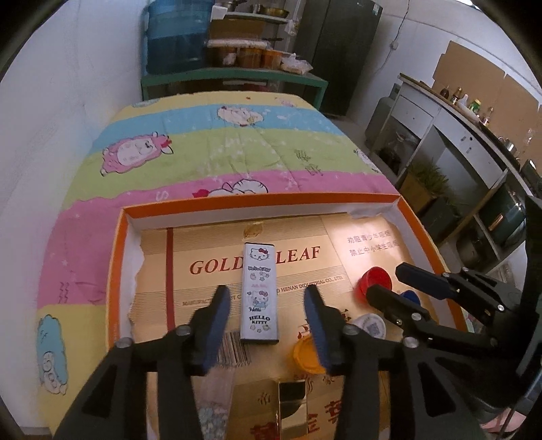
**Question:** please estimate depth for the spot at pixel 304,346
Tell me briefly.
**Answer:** The spot at pixel 304,346 sits 12.4 centimeters from the camera.

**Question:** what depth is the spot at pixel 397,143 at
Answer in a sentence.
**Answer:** Relative to the camera, the spot at pixel 397,143 sits at a depth of 114.4 centimeters.

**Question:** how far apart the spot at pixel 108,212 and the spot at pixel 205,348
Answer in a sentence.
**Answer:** A straight line from the spot at pixel 108,212 to the spot at pixel 205,348 would be 19.1 centimeters long.

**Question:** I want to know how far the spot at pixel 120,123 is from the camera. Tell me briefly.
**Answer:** The depth of the spot at pixel 120,123 is 29.5 centimeters.

